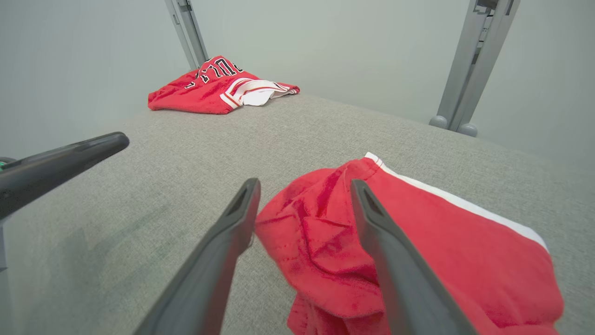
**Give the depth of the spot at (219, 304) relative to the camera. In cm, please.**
6.5 cm

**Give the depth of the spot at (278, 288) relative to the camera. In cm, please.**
17.3 cm

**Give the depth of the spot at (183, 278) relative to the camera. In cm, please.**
6.1 cm

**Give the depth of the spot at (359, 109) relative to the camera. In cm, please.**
39.8 cm

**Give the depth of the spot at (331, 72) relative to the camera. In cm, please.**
69.5 cm

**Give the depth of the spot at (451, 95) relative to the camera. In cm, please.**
53.0 cm

